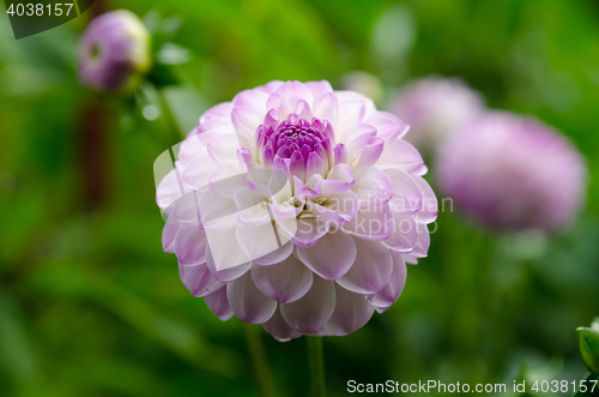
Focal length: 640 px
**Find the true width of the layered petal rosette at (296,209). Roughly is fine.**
10 centimetres

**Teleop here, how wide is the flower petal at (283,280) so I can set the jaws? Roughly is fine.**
2 centimetres

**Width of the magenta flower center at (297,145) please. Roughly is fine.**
3 centimetres

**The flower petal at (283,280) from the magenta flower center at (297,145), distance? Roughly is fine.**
5 centimetres

